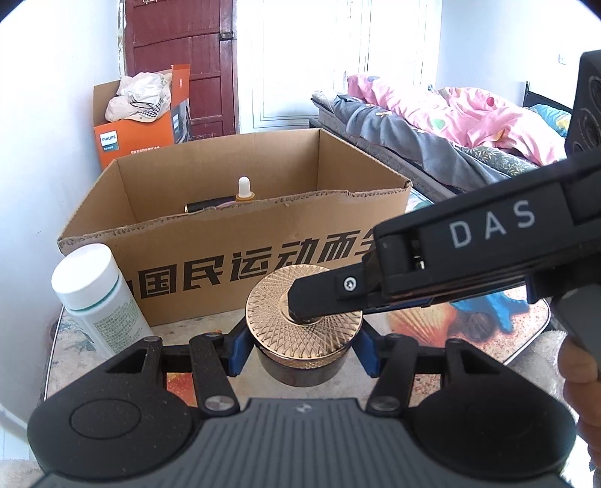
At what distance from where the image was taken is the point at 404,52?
1821 mm

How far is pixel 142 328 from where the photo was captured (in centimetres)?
19.2

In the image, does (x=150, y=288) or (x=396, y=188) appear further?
(x=396, y=188)

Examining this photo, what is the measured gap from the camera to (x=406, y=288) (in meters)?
0.073

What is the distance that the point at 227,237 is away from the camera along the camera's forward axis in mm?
210

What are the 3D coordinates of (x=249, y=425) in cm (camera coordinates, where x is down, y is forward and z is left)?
(3.7, 5.3, 1.2)

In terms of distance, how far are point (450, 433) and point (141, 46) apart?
7.580 feet

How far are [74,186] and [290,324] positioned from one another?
1.378 m

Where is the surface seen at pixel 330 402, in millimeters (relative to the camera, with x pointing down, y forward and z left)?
(36, 62, -7)

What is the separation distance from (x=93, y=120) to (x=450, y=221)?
1.546 m

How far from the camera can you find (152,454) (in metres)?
0.040

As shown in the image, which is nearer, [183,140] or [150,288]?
[150,288]

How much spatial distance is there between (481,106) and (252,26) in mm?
1596

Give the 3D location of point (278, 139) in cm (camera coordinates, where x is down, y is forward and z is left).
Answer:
(-17.4, 39.0, 3.5)

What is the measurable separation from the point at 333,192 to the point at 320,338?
0.130m

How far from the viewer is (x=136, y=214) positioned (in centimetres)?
37.2

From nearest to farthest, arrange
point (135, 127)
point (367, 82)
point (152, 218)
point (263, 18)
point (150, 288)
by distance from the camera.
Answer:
point (150, 288)
point (152, 218)
point (367, 82)
point (135, 127)
point (263, 18)

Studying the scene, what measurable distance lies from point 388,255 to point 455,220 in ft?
0.072

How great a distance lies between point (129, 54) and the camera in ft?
4.303

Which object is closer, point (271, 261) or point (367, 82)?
point (271, 261)

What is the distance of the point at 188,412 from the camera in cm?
5.5

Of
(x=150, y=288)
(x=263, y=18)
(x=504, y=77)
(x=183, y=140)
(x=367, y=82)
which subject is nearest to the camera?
(x=150, y=288)

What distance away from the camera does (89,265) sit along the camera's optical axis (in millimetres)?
149
